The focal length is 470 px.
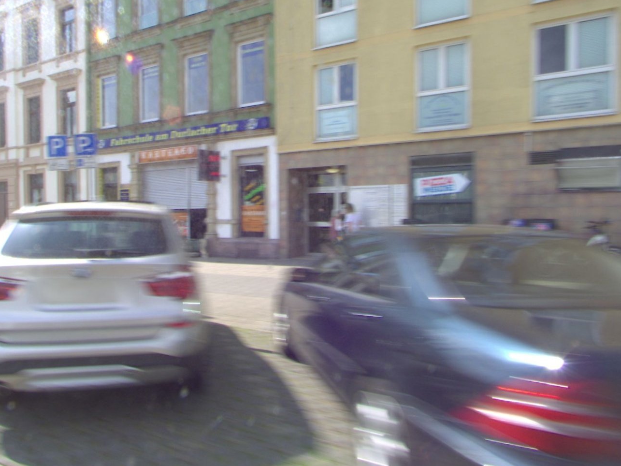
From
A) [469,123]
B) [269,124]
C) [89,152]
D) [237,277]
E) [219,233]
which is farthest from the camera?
[219,233]

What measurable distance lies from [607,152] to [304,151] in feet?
24.8

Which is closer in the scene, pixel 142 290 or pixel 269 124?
pixel 142 290

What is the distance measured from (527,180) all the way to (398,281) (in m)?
10.7

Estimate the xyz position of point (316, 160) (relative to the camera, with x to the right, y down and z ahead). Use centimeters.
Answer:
(15, -214, 1458)

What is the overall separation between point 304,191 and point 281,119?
2528 mm

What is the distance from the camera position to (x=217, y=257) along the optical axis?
633 inches

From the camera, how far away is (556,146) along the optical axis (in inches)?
470

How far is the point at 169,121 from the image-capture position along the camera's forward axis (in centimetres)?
1709

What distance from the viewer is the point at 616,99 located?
1145cm

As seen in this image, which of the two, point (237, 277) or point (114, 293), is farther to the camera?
point (237, 277)

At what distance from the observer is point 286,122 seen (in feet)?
48.9

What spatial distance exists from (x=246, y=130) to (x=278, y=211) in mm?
2812

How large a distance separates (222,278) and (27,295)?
8284 mm

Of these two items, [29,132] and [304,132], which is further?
[29,132]

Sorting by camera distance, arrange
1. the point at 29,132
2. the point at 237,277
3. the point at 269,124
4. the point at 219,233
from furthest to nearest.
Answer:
the point at 29,132
the point at 219,233
the point at 269,124
the point at 237,277

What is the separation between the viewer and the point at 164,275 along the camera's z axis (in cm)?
342

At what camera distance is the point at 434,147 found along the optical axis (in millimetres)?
13093

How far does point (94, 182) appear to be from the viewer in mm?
19208

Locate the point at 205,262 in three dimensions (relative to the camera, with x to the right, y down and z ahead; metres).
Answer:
(-3.31, 0.91, 14.60)

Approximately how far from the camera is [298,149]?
48.4ft

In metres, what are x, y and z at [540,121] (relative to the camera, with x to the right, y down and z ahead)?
(5.43, -2.58, 12.03)

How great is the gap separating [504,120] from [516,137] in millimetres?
481
